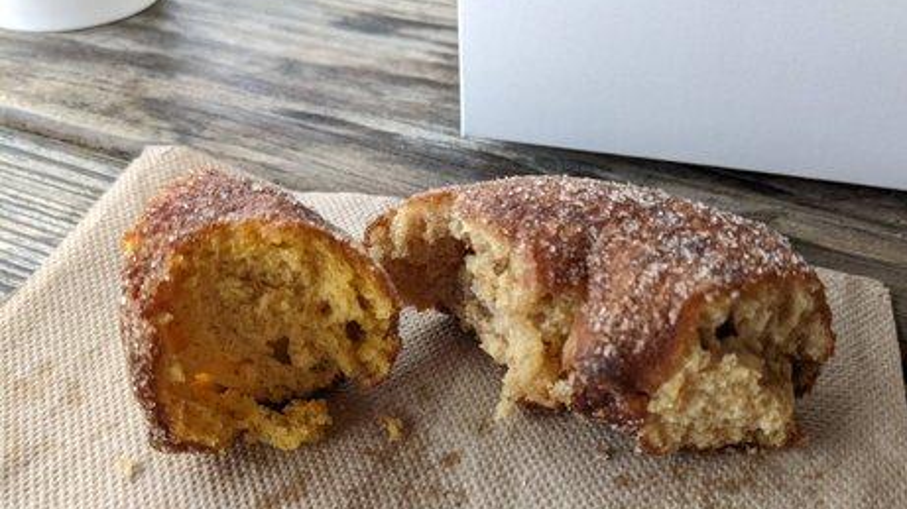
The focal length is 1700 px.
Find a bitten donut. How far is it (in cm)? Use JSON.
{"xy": [618, 303], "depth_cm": 27.5}
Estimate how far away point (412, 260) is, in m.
0.308
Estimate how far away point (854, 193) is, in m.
0.372
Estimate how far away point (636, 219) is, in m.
0.287
